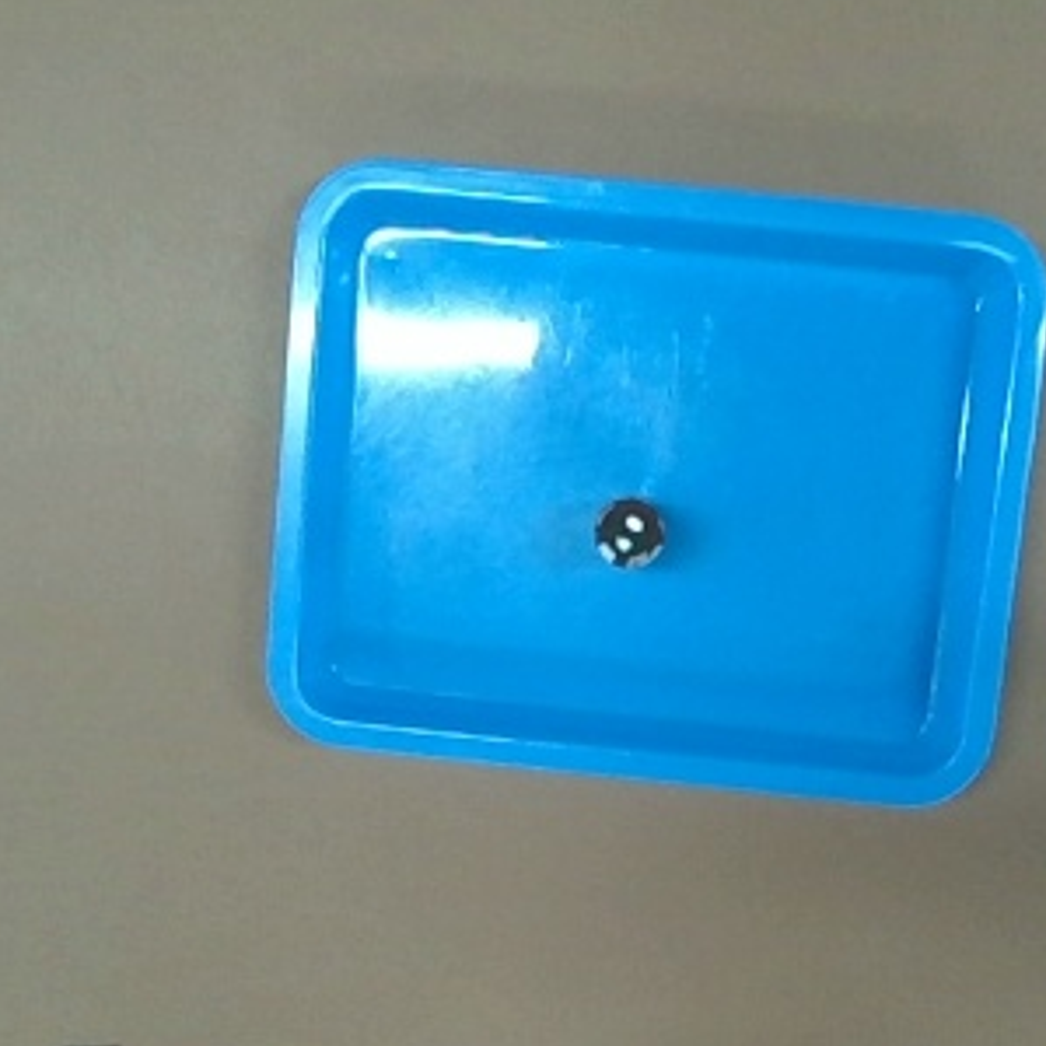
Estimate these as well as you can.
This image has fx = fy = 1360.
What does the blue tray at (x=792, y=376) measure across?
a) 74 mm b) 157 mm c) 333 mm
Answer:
c)
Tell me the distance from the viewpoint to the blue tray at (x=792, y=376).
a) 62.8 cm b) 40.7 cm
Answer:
a)
